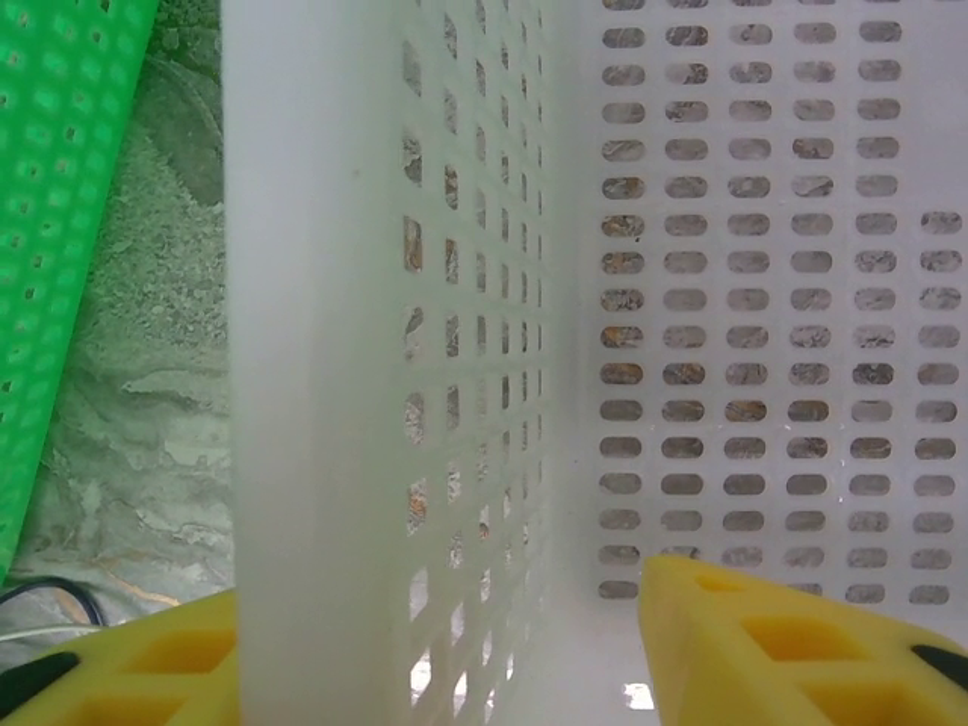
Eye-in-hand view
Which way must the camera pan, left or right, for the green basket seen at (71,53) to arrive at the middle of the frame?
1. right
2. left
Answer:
2
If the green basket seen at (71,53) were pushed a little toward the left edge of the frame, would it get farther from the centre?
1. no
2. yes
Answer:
2
